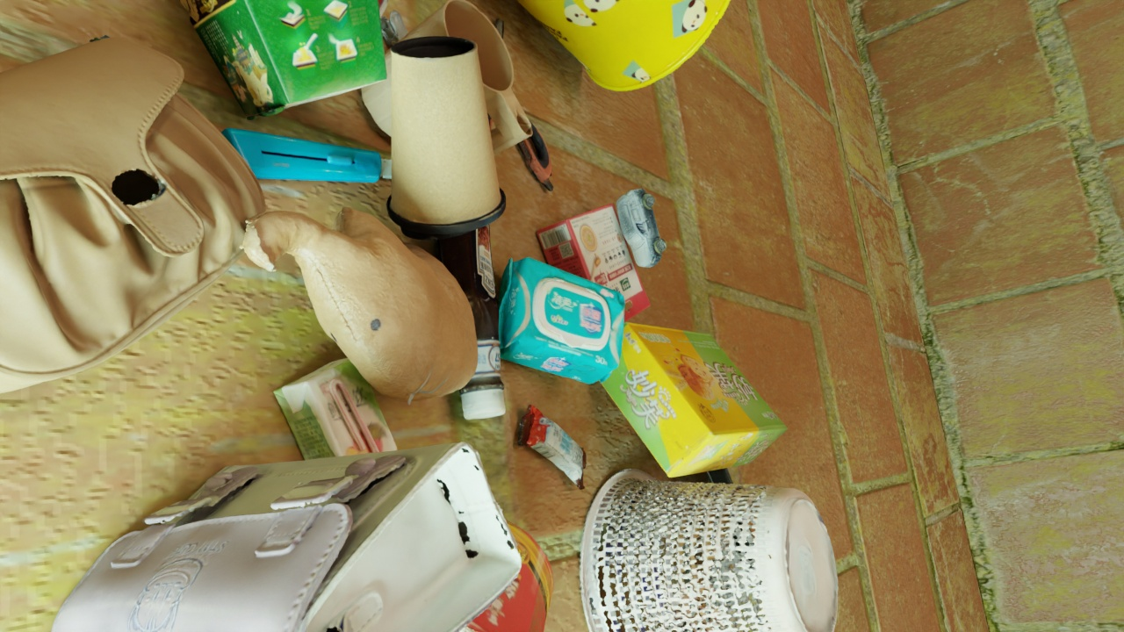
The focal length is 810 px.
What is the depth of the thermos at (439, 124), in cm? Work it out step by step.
Opposite edges: (447, 37), (445, 237)
Real span across the line of sight ~ 15.0 cm
Span in the image = sqrt((447 - 445)**2 + (237 - 37)**2) = 200 px
Depth = focal length * real span / span in the image = 810 * 15.0 / 200 = 60.8 cm
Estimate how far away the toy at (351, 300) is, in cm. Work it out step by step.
Opposite edges: (276, 210), (453, 392)
Real span across the line of sight ~ 17.3 cm
Span in the image = sqrt((453 - 276)**2 + (392 - 210)**2) = 254 px
Depth = focal length * real span / span in the image = 810 * 17.3 / 254 = 55.2 cm
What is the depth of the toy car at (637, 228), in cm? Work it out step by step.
Opposite edges: (631, 190), (650, 267)
Real span across the line of sight ~ 8.9 cm
Span in the image = sqrt((650 - 631)**2 + (267 - 190)**2) = 79 px
Depth = focal length * real span / span in the image = 810 * 8.9 / 79 = 91.3 cm
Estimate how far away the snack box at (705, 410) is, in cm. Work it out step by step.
Opposite edges: (624, 324), (741, 466)
Real span across the line of sight ~ 20.5 cm
Span in the image = sqrt((741 - 624)**2 + (466 - 324)**2) = 184 px
Depth = focal length * real span / span in the image = 810 * 20.5 / 184 = 90.2 cm
